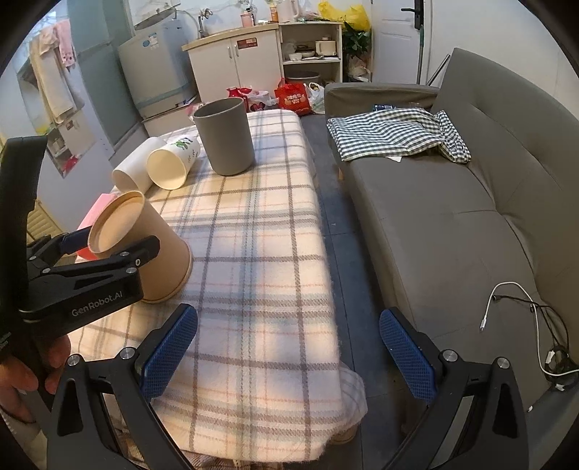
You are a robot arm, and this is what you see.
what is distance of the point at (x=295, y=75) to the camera The camera is 146.6 cm from the point at (x=295, y=75).
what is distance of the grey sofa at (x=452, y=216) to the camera The camera is 47.5 cm from the grey sofa at (x=452, y=216).
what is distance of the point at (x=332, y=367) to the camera The camera is 15.4 cm from the point at (x=332, y=367).
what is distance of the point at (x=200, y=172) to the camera The camera is 32.6 cm from the point at (x=200, y=172).
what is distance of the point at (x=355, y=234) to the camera The camera is 84.4 cm from the point at (x=355, y=234).
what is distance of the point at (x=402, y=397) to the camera The camera is 47.8 cm from the point at (x=402, y=397).
